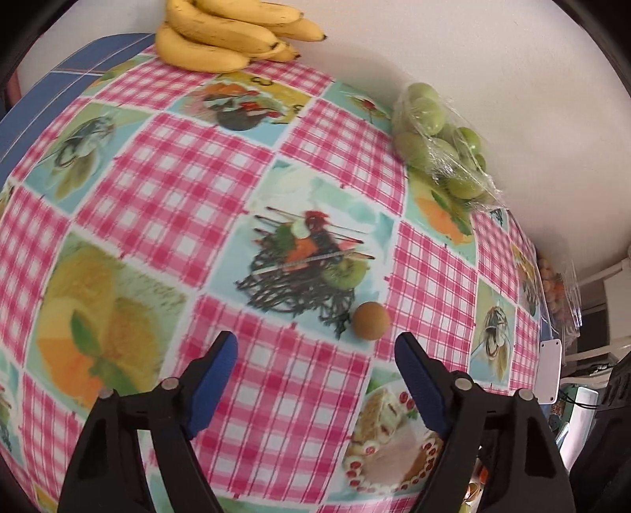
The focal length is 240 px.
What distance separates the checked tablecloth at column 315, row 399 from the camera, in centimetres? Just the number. 14.3
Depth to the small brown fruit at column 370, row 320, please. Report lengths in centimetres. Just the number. 15.1
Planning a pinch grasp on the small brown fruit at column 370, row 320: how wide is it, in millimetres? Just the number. 27
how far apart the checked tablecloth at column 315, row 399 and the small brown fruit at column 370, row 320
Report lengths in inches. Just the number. 2.5
